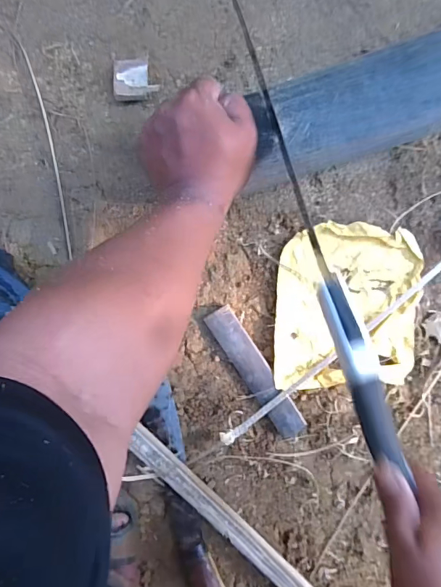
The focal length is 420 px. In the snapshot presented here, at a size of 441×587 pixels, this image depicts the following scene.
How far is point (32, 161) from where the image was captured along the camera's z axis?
477 millimetres

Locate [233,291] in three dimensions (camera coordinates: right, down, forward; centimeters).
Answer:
(1.4, -0.2, 46.9)

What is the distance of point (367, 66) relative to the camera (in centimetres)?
36.4

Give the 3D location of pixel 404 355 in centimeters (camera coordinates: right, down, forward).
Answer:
(20.4, 6.9, 46.1)

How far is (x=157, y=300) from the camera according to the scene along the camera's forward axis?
24.1 cm

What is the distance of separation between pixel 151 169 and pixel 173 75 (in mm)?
167

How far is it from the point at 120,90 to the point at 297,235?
0.821 feet

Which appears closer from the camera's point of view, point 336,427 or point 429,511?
point 429,511

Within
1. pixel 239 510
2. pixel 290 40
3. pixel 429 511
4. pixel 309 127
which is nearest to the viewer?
pixel 429 511

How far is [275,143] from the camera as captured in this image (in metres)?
0.372

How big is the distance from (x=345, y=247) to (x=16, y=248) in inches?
14.63

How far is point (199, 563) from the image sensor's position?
1.552 ft

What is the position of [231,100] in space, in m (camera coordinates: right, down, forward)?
(0.009, -0.162, 0.348)

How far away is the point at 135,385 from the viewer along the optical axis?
0.224 meters

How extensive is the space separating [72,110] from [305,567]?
59.5 cm

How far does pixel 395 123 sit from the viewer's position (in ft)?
1.237

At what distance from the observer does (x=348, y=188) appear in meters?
0.462

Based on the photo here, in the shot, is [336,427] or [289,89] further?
[336,427]

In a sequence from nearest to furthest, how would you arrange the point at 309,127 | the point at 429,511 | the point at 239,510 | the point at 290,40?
the point at 429,511
the point at 309,127
the point at 290,40
the point at 239,510

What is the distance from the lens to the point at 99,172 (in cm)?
47.0

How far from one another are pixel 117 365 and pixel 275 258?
0.289 metres

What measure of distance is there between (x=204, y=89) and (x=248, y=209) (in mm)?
160

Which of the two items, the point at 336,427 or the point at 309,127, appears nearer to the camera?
the point at 309,127
